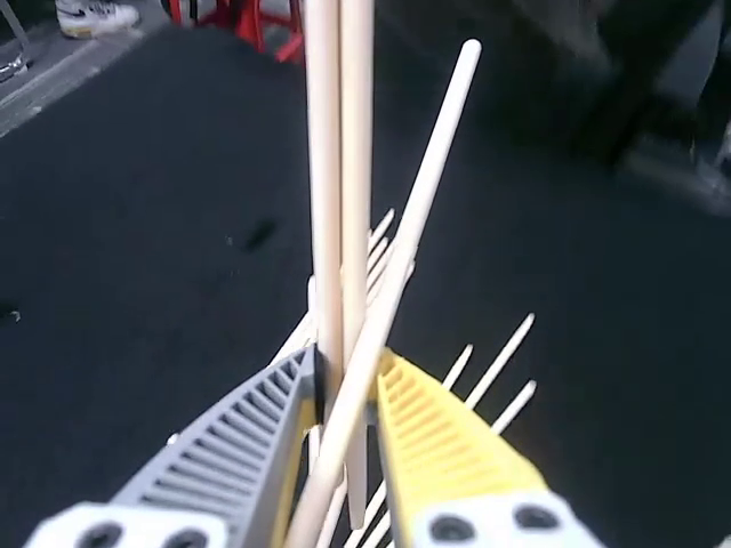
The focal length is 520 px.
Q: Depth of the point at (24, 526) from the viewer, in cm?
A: Its depth is about 28 cm.
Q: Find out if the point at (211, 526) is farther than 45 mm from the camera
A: Yes.
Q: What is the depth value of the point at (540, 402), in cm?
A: The point at (540, 402) sits about 34 cm away.
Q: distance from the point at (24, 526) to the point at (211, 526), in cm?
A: Estimated: 28 cm.
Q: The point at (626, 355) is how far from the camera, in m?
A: I'd estimate 0.37 m.
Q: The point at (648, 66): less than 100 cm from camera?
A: Yes.
